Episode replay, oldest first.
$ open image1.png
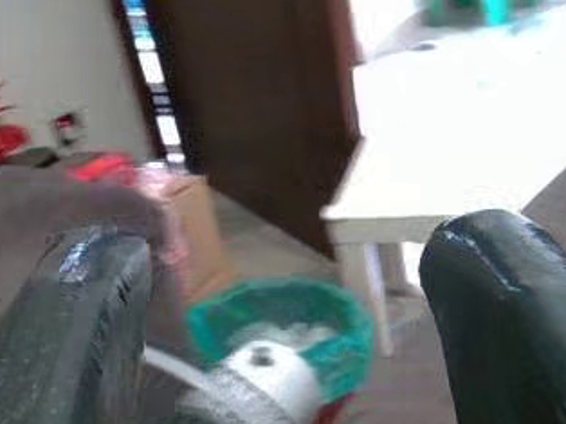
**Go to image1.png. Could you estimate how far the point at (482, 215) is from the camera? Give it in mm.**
approx. 100 millimeters

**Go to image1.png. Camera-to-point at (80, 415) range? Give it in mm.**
approx. 62 millimeters

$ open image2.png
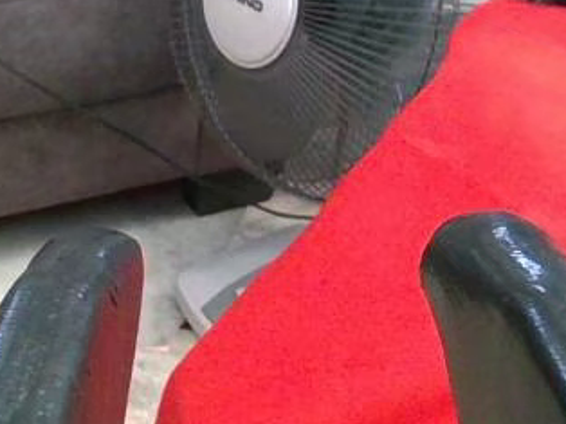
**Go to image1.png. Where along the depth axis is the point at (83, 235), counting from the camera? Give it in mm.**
approx. 93 millimeters

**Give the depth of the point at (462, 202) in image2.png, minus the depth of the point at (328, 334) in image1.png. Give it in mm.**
-740 millimeters

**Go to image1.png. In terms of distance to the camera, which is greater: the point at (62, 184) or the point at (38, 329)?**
the point at (62, 184)

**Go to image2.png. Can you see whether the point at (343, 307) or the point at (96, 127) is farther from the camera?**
the point at (96, 127)

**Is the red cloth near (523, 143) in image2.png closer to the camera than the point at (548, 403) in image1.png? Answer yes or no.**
no

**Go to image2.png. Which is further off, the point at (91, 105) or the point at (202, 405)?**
the point at (91, 105)

